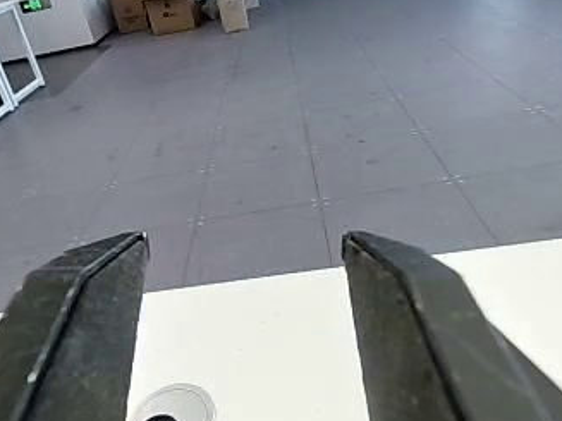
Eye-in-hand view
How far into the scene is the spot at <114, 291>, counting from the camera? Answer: approx. 7.9 cm
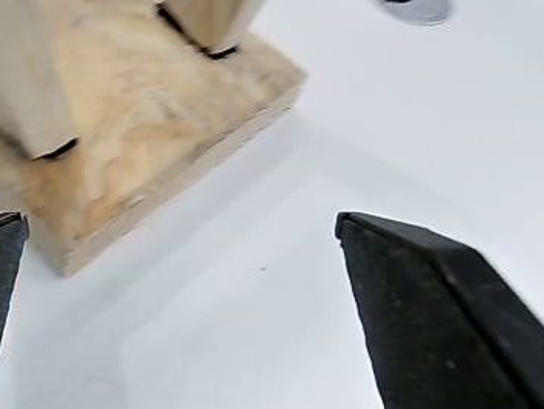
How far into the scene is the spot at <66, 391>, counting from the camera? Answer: approx. 14.4 cm
